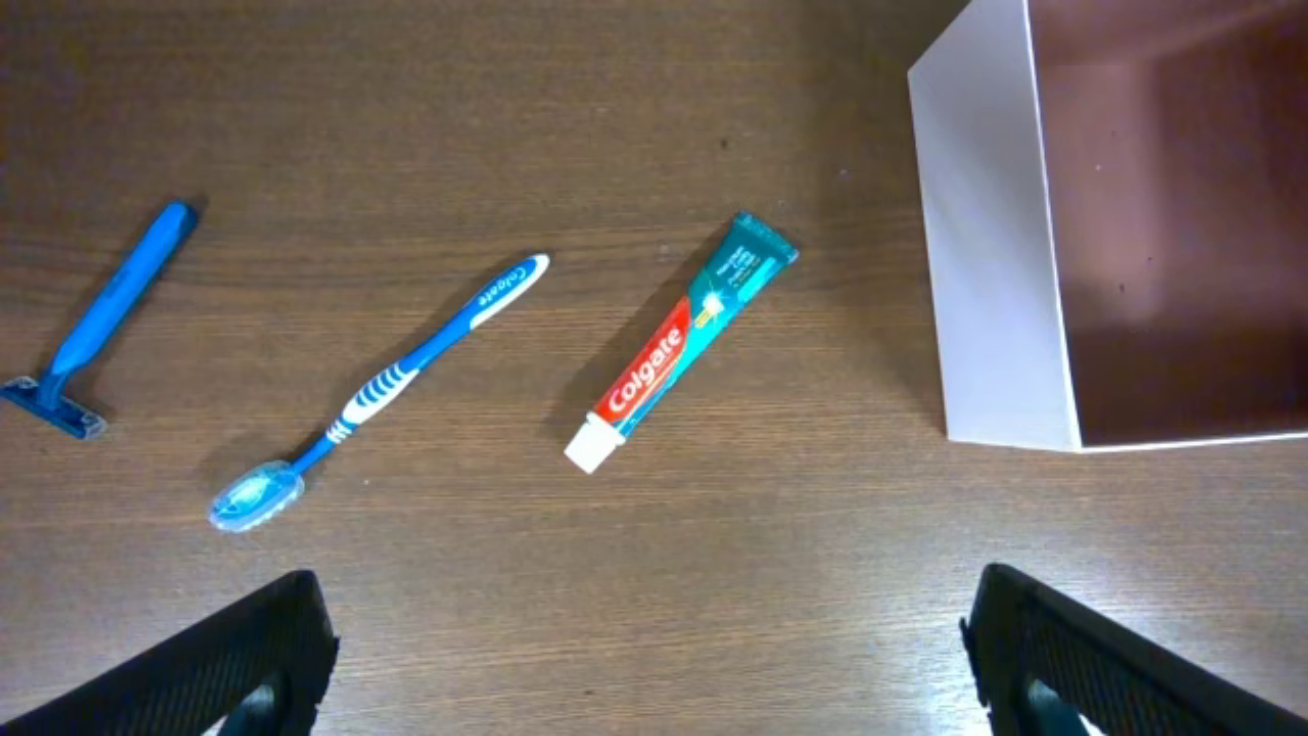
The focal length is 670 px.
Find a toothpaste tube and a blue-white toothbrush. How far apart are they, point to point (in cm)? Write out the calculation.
Toothpaste tube: at (751, 256), depth ≈ 31.6 cm
Blue-white toothbrush: at (266, 491), depth ≈ 29.0 cm
Offset in the image plane ≈ 24.1 cm
Depth offset = 31.6 - 29.0 = 2.6 cm
Distance = sqrt(offset in the image plane^2 + depth offset^2) = sqrt(24.1^2 + 2.6^2) = 24.2 cm
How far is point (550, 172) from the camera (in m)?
0.323
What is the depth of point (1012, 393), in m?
0.271
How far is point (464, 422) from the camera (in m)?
0.313
